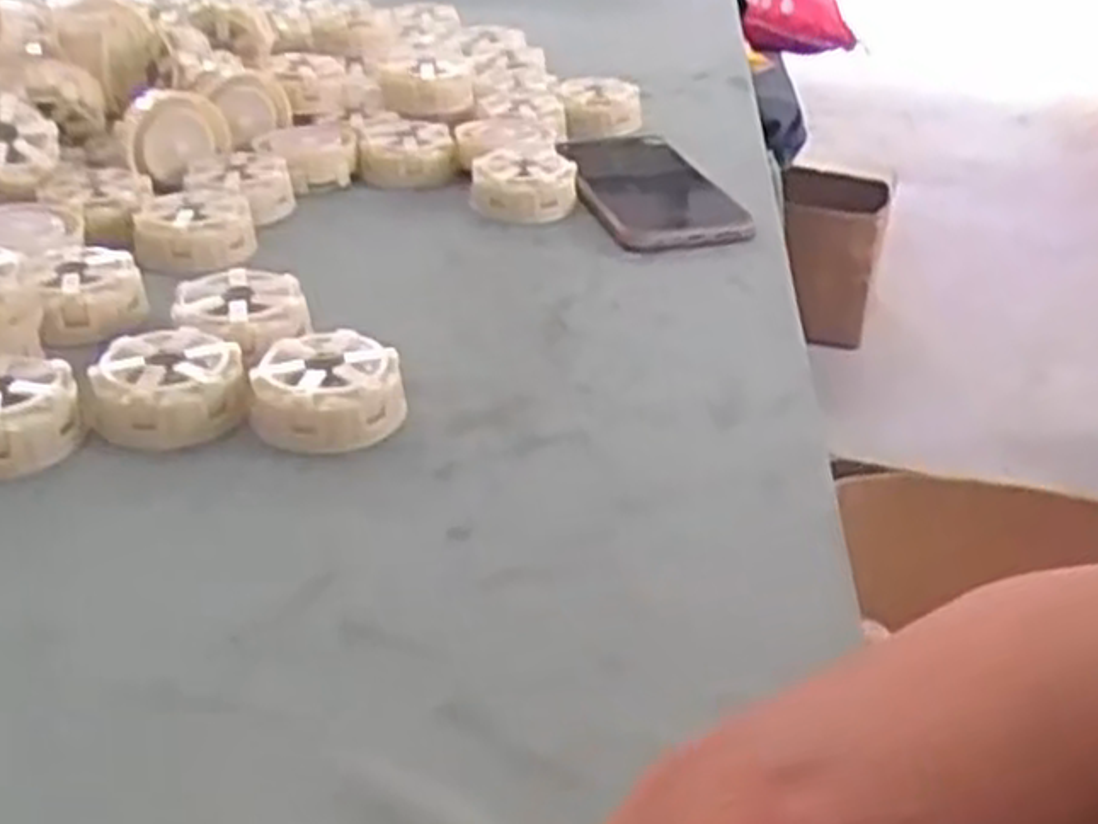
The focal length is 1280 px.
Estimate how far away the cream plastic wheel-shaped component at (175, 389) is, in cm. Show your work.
Opposite edges: (86, 394), (245, 394)
Real size ≈ 6.5 cm
Size in the image = 245 − 86 = 159 px
Distance = focal length × real size / size in the image = 1280 × 6.5 / 159 = 52.3 cm
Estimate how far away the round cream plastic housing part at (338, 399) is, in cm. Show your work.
Opposite edges: (248, 398), (406, 397)
Real size ≈ 6.5 cm
Size in the image = √((406 − 248)² + (398 − 397)²) = 158 px
Distance = focal length × real size / size in the image = 1280 × 6.5 / 158 = 52.7 cm
